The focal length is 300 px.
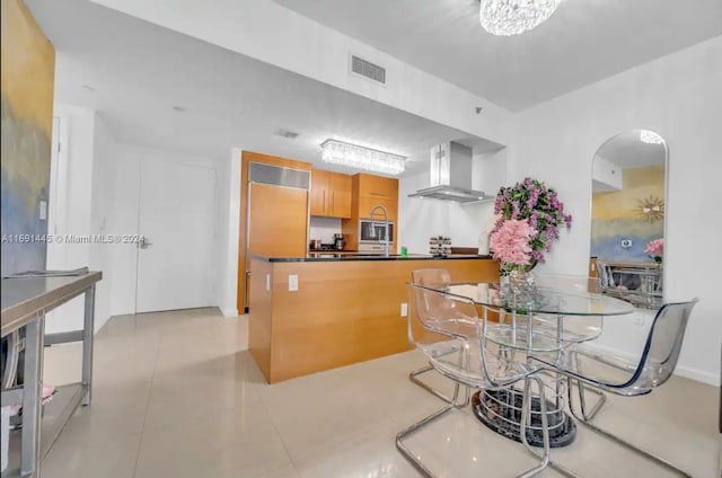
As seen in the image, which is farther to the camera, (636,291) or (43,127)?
(636,291)

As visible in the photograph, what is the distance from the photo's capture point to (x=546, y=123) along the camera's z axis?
11.2 feet

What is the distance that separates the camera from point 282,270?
89.2 inches

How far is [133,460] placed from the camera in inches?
57.6

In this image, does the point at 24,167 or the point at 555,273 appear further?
the point at 555,273

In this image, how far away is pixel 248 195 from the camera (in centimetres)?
409

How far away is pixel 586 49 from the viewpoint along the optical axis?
2.50m

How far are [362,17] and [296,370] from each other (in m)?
2.65

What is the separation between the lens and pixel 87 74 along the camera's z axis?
2.34 metres

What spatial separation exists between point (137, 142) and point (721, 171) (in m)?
5.88

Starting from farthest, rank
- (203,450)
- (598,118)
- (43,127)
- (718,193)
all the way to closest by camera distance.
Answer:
(598,118)
(718,193)
(43,127)
(203,450)

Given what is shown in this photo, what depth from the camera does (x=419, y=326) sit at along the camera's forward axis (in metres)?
2.19

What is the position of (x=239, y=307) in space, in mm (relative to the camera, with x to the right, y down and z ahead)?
(-1618, 911, 4066)

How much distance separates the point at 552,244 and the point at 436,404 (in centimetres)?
235

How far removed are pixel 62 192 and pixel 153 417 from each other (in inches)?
93.6

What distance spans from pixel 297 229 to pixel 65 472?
332cm

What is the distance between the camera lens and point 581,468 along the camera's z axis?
4.77ft

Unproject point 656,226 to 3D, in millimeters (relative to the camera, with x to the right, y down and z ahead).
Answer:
(2529, -111, 2613)

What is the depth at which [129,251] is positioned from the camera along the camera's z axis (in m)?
4.03

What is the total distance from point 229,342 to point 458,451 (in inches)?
93.2

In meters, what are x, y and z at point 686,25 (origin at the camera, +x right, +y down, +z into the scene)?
(2.39, -1.57, 2.24)

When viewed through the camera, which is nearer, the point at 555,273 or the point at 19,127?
the point at 19,127

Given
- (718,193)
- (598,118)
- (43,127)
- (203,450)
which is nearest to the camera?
(203,450)
